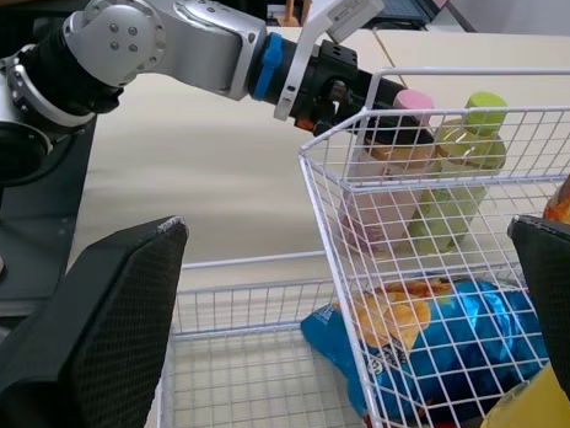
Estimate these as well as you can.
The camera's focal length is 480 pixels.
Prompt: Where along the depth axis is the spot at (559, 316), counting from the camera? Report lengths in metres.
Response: 0.085 metres.

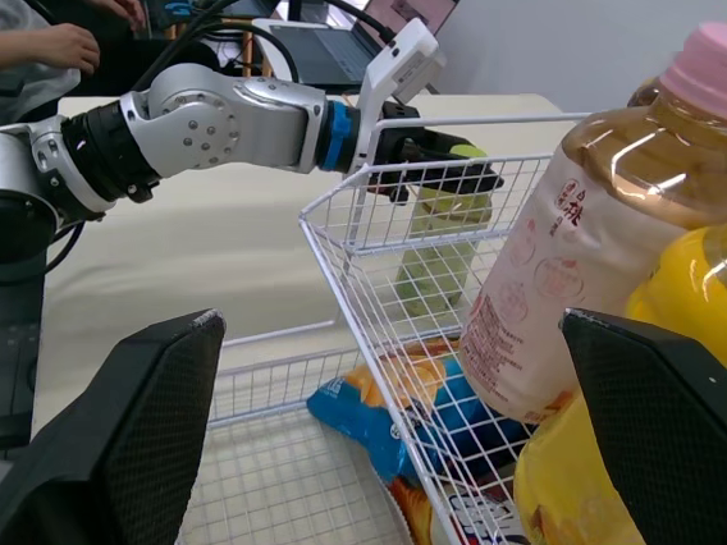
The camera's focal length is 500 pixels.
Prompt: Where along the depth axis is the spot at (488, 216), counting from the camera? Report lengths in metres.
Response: 0.396 metres.

